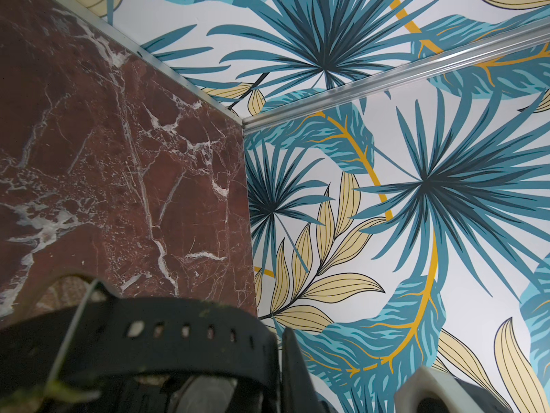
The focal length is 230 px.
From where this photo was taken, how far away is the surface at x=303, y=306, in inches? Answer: Approximately 26.3 inches.
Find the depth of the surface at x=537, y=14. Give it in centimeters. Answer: Approximately 45.5 centimeters.
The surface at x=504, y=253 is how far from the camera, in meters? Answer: Approximately 0.494 meters.
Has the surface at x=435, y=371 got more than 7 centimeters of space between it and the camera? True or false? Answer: True.
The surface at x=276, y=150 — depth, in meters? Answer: Approximately 0.726 meters.
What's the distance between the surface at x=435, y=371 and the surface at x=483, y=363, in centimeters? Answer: Approximately 58.5 centimeters.
